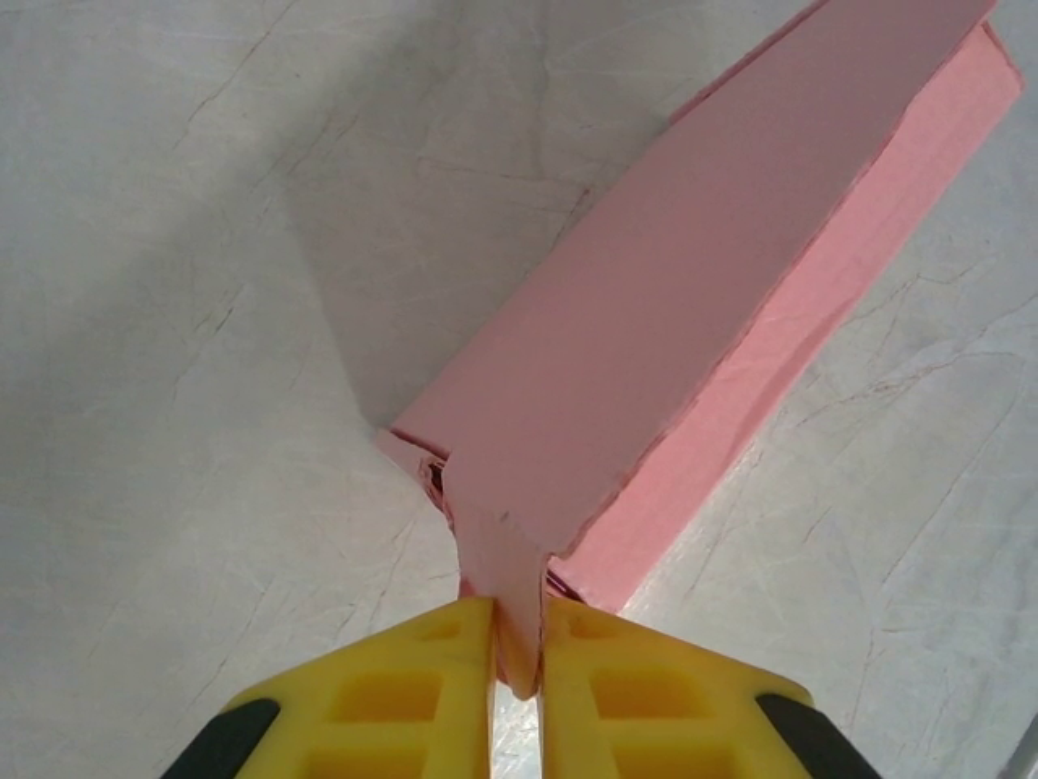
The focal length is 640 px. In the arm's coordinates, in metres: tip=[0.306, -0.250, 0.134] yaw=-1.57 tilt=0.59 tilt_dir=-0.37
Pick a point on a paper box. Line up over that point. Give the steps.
Paper box: pixel (681, 309)
Spot straight below the gripper: (426, 535)
Gap right in the image ≈ 0.020 m
Gap up in the image ≈ 0.046 m
Image right, in the arm's axes = (cos(yaw), sin(yaw)) = (cos(-1.57), sin(-1.57)) = (0.001, -1.000)
Image up, in the arm's axes = (-sin(yaw), cos(yaw)) = (1.000, 0.001)
Move = gap right · image right + gap up · image up = 0.020 · (0.001, -1.000) + 0.046 · (1.000, 0.001) = (0.046, -0.020) m
Goal = tip + move = (0.306, -0.250) + (0.046, -0.020) = (0.352, -0.270) m
Distance to move = √(0.046² + (-0.020)²) = 0.050 m
Already lined up (within 0.02 m)? 0.050 ≥ 0.02, so no
